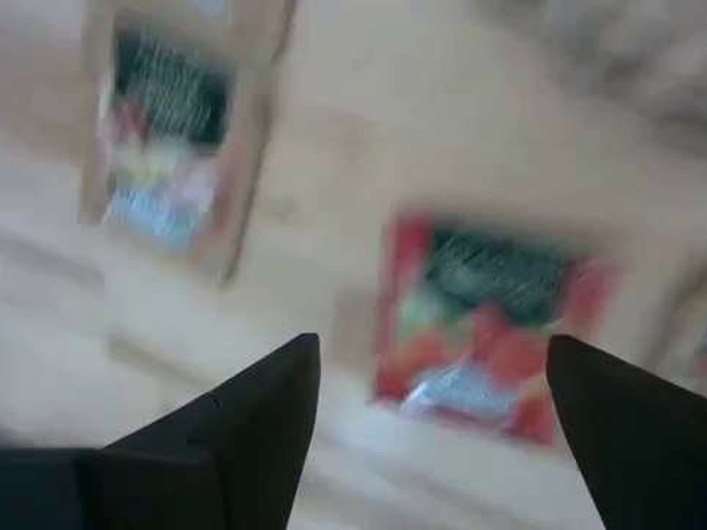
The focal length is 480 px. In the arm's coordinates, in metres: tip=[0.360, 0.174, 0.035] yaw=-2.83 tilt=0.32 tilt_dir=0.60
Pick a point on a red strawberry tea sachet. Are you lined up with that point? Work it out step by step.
Red strawberry tea sachet: pixel (486, 292)
Spot straight below the gripper: (465, 272)
Gap right in the image ≈ 0.007 m
Gap up in the image ≈ -0.005 m
Image right, in the arm's axes = (cos(yaw), sin(yaw)) = (cos(-2.83), sin(-2.83)) = (-0.952, -0.307)
Image up, in the arm's axes = (-sin(yaw), cos(yaw)) = (0.307, -0.952)
Move = gap right * image right + gap up * image up = 0.007 * (-0.952, -0.307) + (-0.005) * (0.307, -0.952) = (-0.008, 0.003) m
Target = tip + move = (0.360, 0.174) + (-0.008, 0.003) = (0.352, 0.177) m
Distance to move = sqrt((-0.008)^2 + 0.003^2) = 0.009 m
Lined up (within 0.02 m)? 0.009 < 0.02, so yes
